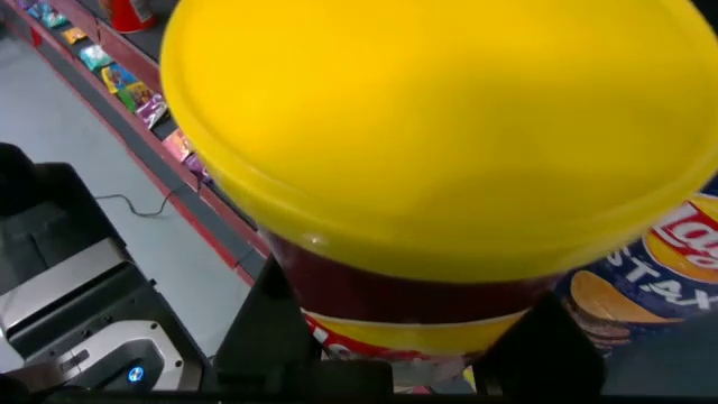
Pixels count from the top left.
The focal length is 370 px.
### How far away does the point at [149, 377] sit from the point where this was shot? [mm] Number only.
411

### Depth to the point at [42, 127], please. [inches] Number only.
67.1

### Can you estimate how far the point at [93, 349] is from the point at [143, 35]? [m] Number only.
0.445

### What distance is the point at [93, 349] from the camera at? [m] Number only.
0.417

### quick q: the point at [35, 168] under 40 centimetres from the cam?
nope

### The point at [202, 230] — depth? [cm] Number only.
131.1

